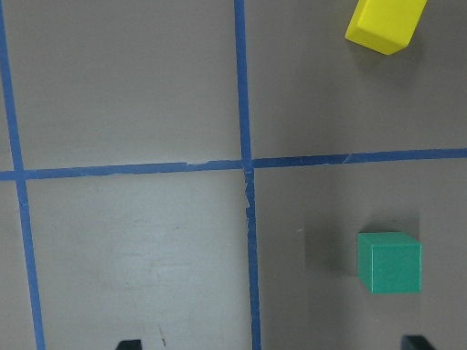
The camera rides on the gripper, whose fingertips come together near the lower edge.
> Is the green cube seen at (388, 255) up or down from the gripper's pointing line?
down
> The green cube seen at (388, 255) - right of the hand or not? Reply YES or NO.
YES
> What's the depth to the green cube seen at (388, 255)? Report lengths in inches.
15.9 inches
